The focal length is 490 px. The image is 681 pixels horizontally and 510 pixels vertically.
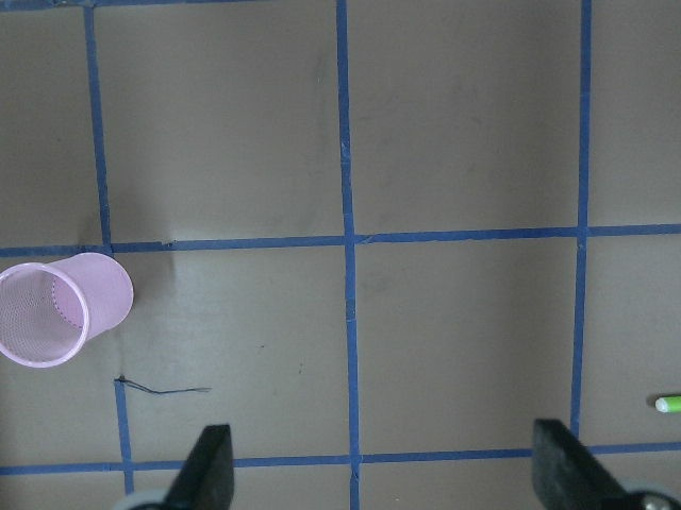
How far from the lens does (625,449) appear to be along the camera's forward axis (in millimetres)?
535

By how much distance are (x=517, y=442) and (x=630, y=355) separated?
0.494 ft

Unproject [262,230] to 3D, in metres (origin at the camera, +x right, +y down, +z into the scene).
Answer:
(-0.082, -0.025, 0.502)

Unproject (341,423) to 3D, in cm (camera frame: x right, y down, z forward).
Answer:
(-0.2, 18.0, 52.9)

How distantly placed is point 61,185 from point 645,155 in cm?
58.6

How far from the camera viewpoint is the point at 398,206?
49.9 cm

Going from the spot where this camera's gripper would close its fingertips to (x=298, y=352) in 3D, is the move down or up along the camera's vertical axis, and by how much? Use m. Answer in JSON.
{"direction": "down", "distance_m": 0.044}

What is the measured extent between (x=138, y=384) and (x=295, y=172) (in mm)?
277

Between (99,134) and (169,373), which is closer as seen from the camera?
(99,134)

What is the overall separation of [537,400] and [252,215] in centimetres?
35.8

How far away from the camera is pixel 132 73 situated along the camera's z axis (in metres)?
0.481

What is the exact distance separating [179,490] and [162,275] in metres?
0.424

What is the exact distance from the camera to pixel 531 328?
517mm

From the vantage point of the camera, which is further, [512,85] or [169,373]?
[169,373]

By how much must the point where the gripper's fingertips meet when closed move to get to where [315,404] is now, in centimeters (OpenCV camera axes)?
(-4.1, 10.1, 36.6)

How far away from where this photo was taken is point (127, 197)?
0.496m

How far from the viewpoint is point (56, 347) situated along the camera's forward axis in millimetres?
442

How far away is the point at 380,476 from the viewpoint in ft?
1.762

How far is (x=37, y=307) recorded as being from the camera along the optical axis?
18.58 inches

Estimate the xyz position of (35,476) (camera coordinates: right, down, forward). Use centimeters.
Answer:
(-33.5, 24.2, 53.5)

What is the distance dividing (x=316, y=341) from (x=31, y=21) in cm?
42.0

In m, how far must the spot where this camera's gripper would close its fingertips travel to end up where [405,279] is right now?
0.355

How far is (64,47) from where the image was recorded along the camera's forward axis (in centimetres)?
47.7

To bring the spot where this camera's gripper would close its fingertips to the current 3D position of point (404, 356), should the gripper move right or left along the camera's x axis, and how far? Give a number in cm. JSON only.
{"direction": "right", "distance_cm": 5.3}

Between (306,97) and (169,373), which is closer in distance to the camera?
(306,97)
